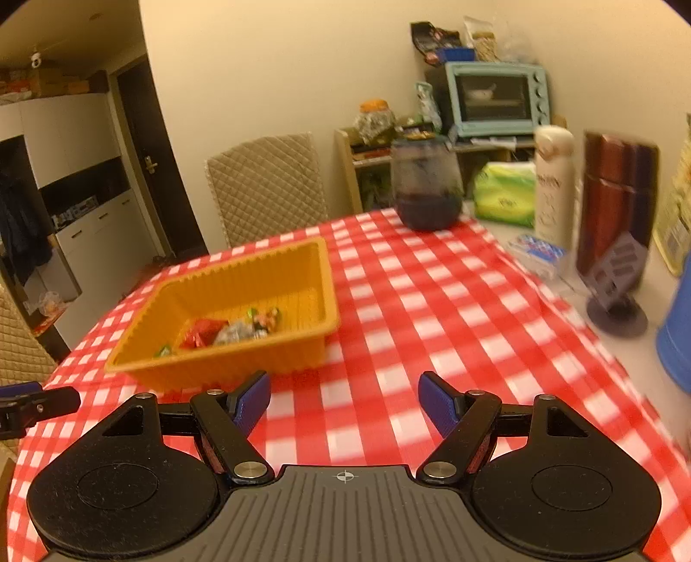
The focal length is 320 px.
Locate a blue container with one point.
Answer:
(676, 337)

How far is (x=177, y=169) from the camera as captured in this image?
106.00 inches

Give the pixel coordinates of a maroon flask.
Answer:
(616, 203)

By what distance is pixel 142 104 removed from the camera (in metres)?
2.294

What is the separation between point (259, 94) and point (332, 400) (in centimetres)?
136.1

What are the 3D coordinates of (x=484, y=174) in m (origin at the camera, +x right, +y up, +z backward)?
(0.263, 0.234, -0.538)

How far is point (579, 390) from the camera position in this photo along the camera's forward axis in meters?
0.228

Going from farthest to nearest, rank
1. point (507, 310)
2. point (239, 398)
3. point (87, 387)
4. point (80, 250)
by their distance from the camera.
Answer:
1. point (80, 250)
2. point (87, 387)
3. point (507, 310)
4. point (239, 398)

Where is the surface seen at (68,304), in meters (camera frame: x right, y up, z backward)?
(-1.958, -0.038, -1.660)

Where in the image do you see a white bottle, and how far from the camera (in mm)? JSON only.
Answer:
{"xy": [555, 186], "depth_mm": 373}

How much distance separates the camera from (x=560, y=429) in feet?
0.235

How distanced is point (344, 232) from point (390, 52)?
3.568ft

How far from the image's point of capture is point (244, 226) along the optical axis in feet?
4.004

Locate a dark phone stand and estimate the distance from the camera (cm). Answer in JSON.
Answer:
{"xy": [616, 277], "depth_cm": 25.6}

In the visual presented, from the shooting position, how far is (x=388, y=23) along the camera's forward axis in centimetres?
103.5

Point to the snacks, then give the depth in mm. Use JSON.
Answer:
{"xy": [229, 331], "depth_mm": 378}

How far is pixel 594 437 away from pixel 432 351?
0.862 ft

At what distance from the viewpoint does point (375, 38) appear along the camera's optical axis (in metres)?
1.070

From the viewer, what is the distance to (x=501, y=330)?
31.6 centimetres

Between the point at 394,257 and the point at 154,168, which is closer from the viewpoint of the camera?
the point at 394,257

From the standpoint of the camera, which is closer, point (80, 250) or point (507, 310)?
point (507, 310)

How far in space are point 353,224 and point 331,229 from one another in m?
0.046

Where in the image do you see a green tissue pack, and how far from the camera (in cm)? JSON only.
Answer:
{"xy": [503, 193], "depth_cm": 52.0}
